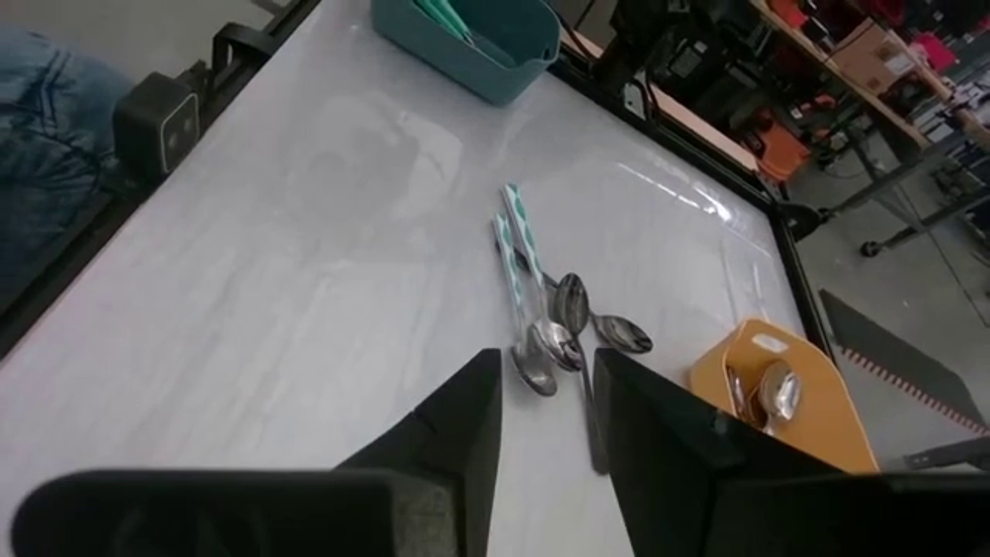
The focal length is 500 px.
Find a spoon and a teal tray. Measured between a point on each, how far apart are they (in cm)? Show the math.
Spoon: pixel (781, 381), depth ≈ 50.2 cm
Teal tray: pixel (497, 67), depth ≈ 52.8 cm
Difference across the image ≈ 43.6 cm
Depth difference = 52.8 - 50.2 = 2.6 cm
Distance = sqrt(difference across the image^2 + depth difference^2) = sqrt(43.6^2 + 2.6^2) = 43.7 cm
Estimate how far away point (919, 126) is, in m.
3.199
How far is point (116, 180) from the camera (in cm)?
30.7
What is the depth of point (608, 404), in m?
0.093
